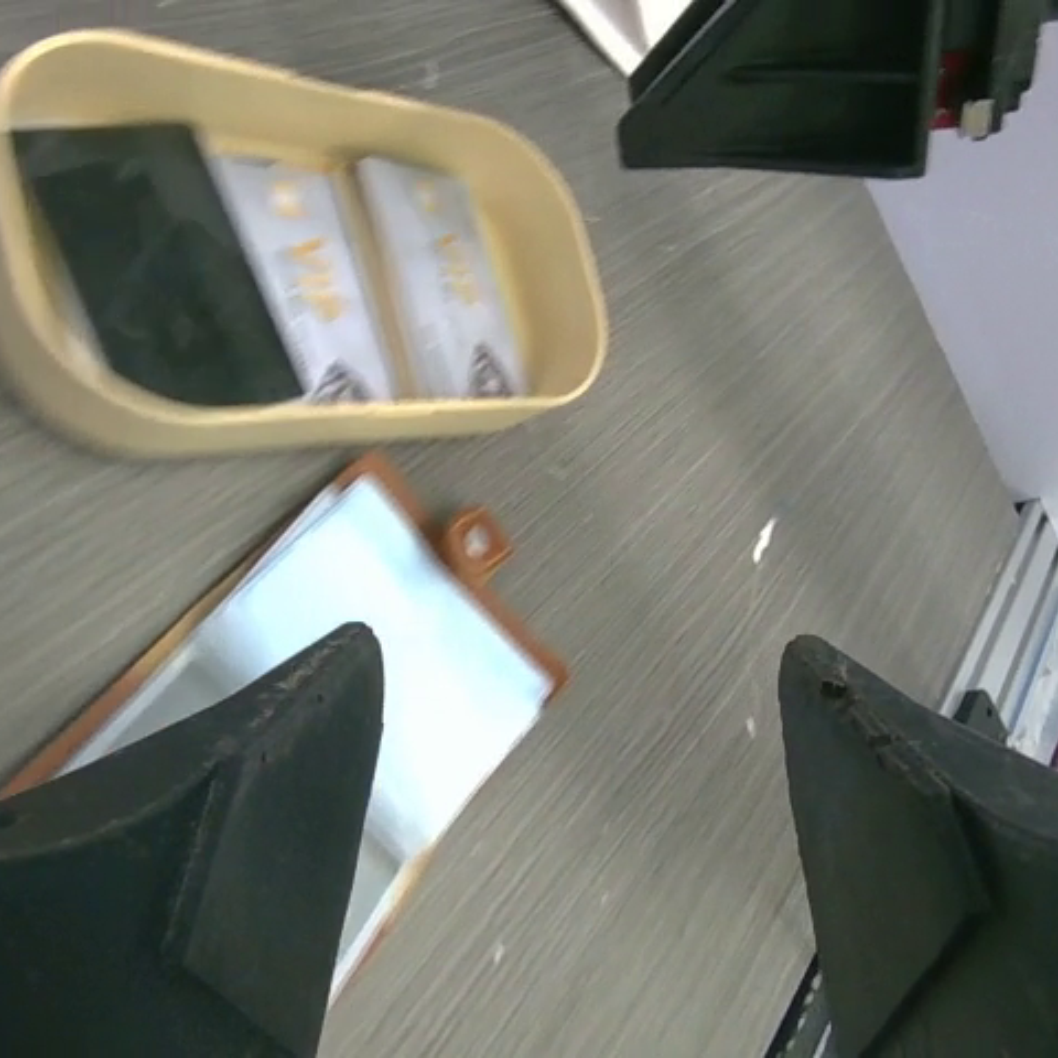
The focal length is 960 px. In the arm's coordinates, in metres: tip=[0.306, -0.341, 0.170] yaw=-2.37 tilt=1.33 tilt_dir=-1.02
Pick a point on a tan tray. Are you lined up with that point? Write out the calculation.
Tan tray: pixel (102, 76)
Going straight down, the gripper lands at: (197, 753)
Gap right in the picture: about -0.066 m
Gap up in the picture: about 0.159 m
Picture right, in the arm's axes = (cos(yaw), sin(yaw)) = (cos(-2.37), sin(-2.37)) = (-0.717, -0.697)
Picture up, in the arm's axes = (-sin(yaw), cos(yaw)) = (0.697, -0.717)
Move = gap right * picture right + gap up * picture up = -0.066 * (-0.717, -0.697) + 0.159 * (0.697, -0.717) = (0.158, -0.068) m
New position = tip + move = (0.306, -0.341) + (0.158, -0.068) = (0.464, -0.409) m
Length of the move = sqrt(0.158^2 + (-0.068)^2) = 0.172 m
Lined up (within 0.02 m)? 0.172 >= 0.02, so no
